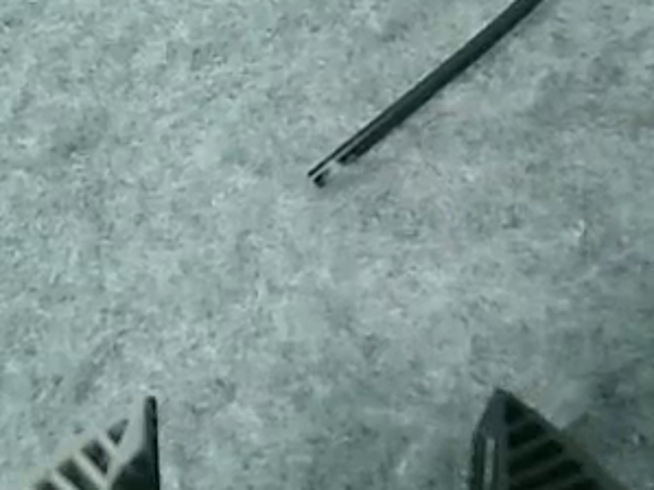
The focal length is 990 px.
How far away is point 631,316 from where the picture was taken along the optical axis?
0.172m

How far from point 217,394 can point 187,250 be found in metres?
0.030

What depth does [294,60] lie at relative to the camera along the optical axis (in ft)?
0.674

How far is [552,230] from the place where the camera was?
0.181 m

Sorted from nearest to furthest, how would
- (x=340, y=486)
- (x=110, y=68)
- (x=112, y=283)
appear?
(x=340, y=486), (x=112, y=283), (x=110, y=68)

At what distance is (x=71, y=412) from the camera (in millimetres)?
181

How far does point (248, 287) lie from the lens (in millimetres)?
186

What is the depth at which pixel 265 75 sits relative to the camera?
205 millimetres

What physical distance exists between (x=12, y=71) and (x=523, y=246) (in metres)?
0.118

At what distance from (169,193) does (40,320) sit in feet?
0.117

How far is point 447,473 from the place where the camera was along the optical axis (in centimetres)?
16.6

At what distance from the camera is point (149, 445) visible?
0.118 m

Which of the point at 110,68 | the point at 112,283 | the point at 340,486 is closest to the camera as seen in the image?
the point at 340,486

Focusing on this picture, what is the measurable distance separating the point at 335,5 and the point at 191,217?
5.6 cm

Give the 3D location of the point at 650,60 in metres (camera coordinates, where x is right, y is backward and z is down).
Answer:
(0.061, -0.192, -0.035)

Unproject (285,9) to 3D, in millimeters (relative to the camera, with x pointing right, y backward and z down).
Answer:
(-9, -211, -50)

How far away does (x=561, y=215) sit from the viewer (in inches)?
7.17

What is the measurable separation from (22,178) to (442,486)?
107 millimetres

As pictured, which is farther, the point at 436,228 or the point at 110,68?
the point at 110,68

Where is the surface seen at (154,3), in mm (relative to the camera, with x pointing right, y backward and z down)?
(-38, -218, -54)

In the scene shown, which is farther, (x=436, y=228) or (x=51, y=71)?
(x=51, y=71)

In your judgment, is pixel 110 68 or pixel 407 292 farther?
pixel 110 68

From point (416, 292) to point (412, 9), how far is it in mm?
62
